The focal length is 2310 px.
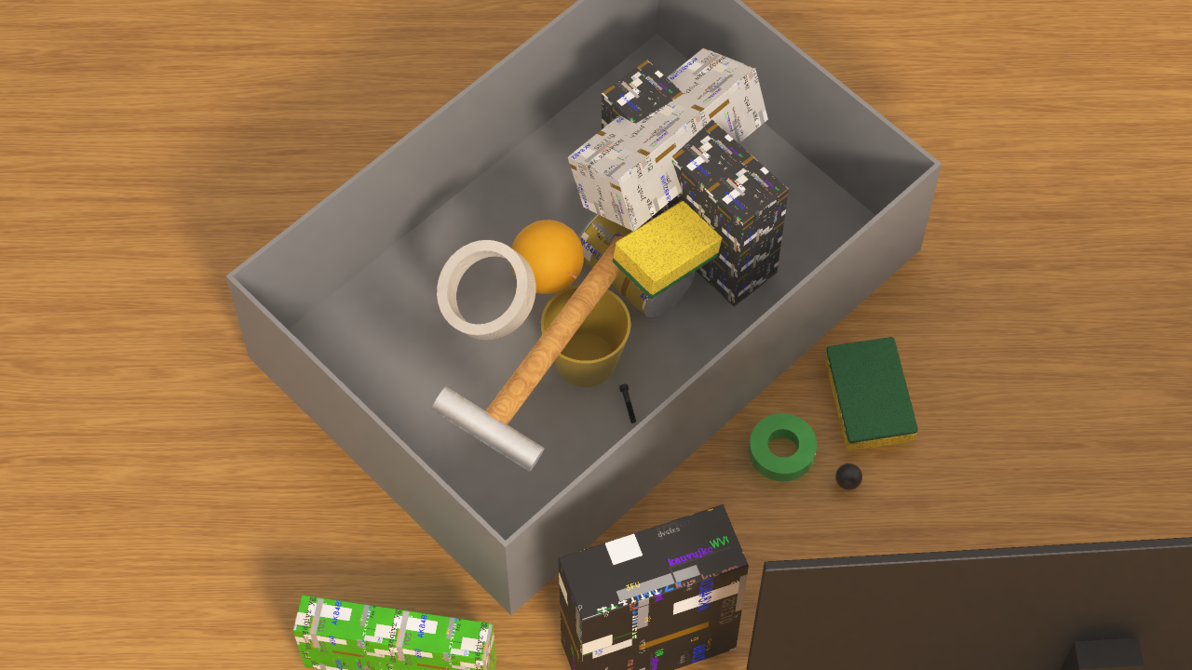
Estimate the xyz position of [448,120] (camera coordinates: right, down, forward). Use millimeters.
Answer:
(-152, -220, 2370)

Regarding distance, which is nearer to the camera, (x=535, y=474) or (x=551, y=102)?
(x=535, y=474)

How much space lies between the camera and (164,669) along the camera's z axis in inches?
88.27

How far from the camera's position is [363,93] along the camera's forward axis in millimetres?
2563

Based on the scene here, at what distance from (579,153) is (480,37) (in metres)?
0.33

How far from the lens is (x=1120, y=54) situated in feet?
8.49

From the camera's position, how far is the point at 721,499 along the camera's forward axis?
2.33m

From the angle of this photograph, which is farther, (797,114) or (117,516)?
(797,114)

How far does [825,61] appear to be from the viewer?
2.58m

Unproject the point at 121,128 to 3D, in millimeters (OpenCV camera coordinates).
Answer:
(-522, -227, 2540)

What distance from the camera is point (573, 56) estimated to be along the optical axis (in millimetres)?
2482

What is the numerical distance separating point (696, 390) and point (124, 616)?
23.80 inches

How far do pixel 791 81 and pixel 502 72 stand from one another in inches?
12.06

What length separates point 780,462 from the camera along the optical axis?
2.33 metres

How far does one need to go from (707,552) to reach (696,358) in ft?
1.22

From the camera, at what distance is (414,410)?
237.2cm

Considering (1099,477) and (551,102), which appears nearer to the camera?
(1099,477)
